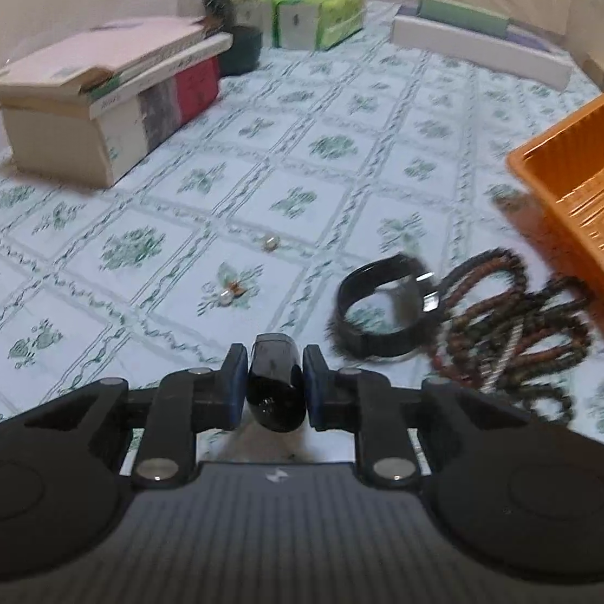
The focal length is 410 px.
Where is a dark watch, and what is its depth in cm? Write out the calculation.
Pixel: (417, 281)
Opposite edges: (334, 325), (437, 292)
Span in pixels = √((437 - 334)² + (325 - 292)²) = 108 px
Physical span ≈ 6.0 cm
Depth = focal length · physical span / span in pixels = 410 · 6.0 / 108 = 22.8 cm
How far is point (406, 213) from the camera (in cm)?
30.6
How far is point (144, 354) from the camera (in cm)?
21.5
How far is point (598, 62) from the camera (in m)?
1.069
